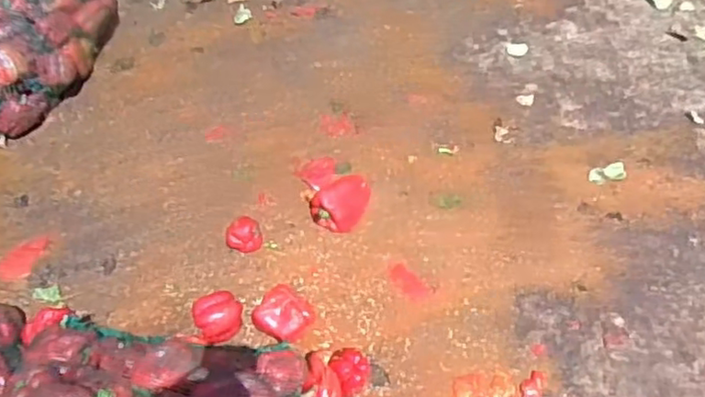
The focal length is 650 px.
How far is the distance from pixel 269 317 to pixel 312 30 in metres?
0.97

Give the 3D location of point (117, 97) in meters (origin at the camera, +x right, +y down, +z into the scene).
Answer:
(-0.622, -0.266, 1.706)

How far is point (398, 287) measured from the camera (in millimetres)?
1353

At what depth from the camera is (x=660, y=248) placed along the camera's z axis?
4.586 feet

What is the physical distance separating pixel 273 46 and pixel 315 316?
88.2 cm

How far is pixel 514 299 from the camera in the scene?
1.33 metres

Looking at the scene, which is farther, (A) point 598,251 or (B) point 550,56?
(B) point 550,56

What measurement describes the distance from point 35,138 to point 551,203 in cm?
126.8

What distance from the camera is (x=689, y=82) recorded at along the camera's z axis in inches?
68.17

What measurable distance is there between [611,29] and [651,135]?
1.398 ft

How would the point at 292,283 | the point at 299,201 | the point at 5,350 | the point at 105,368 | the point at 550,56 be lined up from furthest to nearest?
the point at 550,56
the point at 299,201
the point at 292,283
the point at 5,350
the point at 105,368

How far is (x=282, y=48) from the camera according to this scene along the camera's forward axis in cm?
182.7

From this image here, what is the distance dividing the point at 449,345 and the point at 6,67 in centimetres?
122.5

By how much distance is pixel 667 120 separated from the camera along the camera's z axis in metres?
1.64

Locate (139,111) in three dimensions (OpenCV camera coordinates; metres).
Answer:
(-0.555, -0.226, 1.685)

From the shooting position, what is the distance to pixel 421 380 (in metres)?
1.22

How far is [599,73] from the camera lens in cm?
176.4

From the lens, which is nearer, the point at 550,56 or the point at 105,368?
the point at 105,368

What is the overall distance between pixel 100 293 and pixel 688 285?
4.019 ft

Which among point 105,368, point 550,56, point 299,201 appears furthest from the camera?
point 550,56

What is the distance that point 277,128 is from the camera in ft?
5.43

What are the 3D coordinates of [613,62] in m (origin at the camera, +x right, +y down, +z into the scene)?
(0.726, -0.379, 1.794)

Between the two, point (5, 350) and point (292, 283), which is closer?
point (5, 350)
